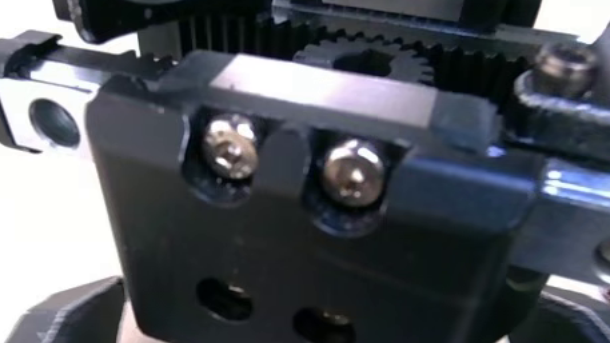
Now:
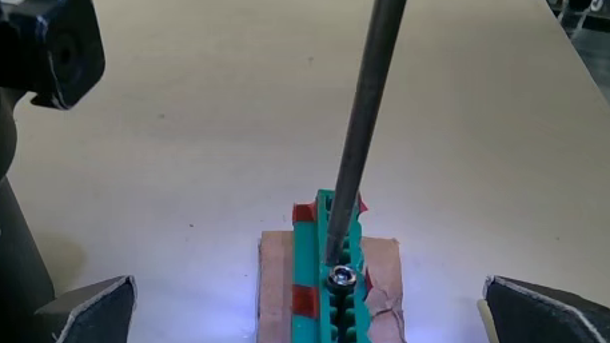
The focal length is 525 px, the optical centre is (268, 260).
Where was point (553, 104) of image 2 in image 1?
out of view
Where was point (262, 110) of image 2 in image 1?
hidden
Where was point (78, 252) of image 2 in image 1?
hidden
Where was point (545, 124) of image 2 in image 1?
out of view
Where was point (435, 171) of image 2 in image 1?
out of view
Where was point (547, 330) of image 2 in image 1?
on the gripper
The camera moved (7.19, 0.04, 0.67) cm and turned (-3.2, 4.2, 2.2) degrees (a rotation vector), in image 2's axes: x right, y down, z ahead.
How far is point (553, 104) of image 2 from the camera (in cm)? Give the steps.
Same point in image 1: out of view, so can't triangulate
Estimated depth ≈ 15.2 cm
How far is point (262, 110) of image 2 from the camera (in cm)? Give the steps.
Same point in image 1: hidden, so can't triangulate
Estimated depth ≈ 14.8 cm
